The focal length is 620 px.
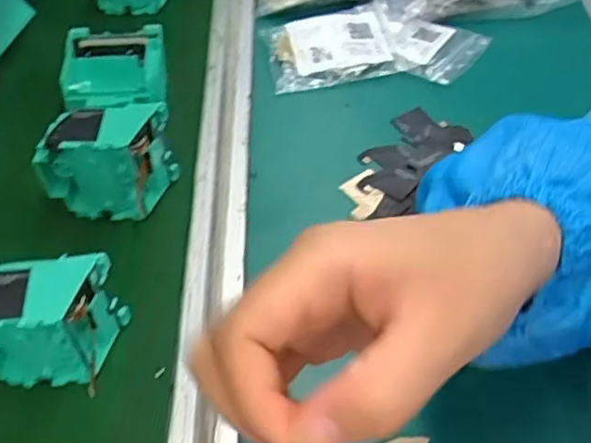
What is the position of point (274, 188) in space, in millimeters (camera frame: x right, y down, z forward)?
(-15, -24, 441)

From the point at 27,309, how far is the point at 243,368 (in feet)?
0.569

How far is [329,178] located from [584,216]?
0.223m

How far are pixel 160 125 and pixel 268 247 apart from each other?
0.106 metres

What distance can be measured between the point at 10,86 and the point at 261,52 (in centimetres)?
20.9

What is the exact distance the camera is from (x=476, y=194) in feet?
0.878

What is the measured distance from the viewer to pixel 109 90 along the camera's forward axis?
1.532 ft

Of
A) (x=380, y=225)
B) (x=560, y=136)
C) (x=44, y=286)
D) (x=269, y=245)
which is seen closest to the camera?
(x=380, y=225)

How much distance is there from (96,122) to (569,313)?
281 mm

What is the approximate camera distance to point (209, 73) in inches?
20.28

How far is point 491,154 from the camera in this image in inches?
10.84

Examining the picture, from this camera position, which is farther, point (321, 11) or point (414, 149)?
point (321, 11)

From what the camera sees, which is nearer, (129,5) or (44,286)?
(44,286)

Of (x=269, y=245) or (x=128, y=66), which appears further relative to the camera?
(x=128, y=66)

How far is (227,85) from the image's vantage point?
50.6 centimetres

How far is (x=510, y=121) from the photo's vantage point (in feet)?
0.947

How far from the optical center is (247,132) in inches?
18.67

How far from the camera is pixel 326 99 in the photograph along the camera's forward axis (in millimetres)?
494

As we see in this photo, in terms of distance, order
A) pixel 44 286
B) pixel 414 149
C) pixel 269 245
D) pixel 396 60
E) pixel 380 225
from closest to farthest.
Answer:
pixel 380 225
pixel 44 286
pixel 269 245
pixel 414 149
pixel 396 60

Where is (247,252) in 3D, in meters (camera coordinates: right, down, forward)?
(-0.032, 0.021, 0.413)

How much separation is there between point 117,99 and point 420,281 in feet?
1.099

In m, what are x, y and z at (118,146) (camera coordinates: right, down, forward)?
(-0.106, -0.045, 0.371)

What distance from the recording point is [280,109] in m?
0.489
